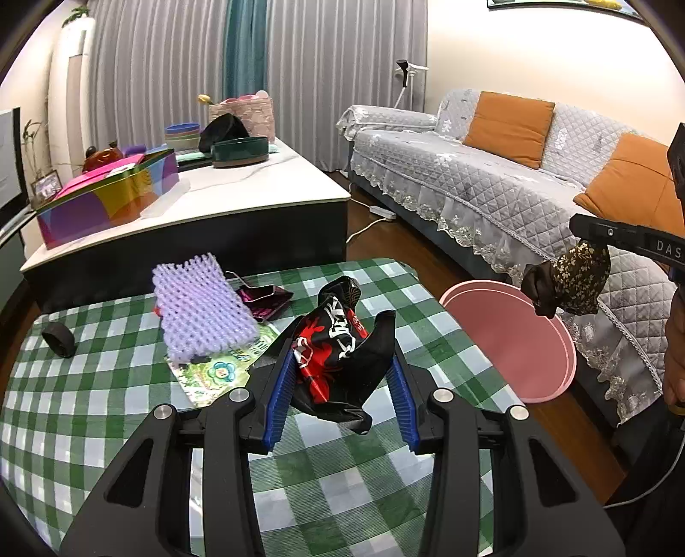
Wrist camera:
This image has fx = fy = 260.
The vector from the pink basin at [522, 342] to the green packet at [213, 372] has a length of 49.5 cm.
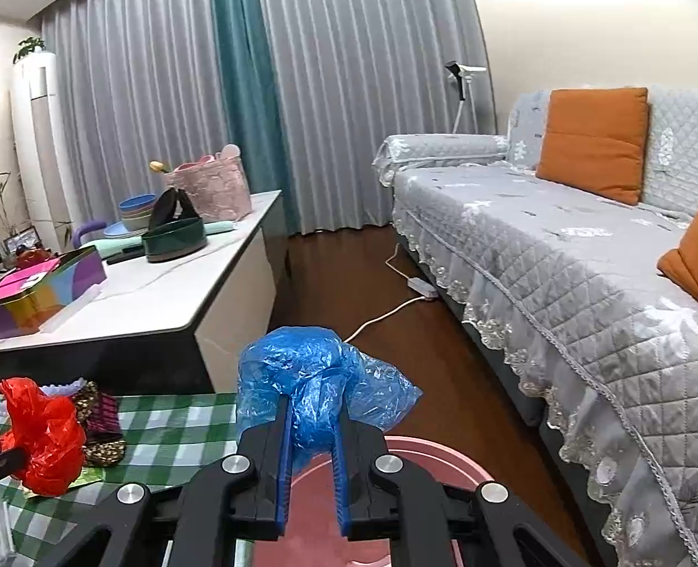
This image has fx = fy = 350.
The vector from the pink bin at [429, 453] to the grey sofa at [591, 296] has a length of 30.0 cm.
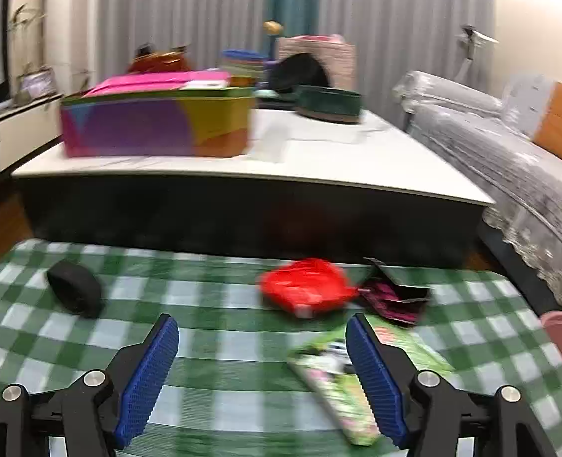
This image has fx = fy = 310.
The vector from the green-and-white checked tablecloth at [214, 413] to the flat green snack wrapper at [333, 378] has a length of 8.7 cm.
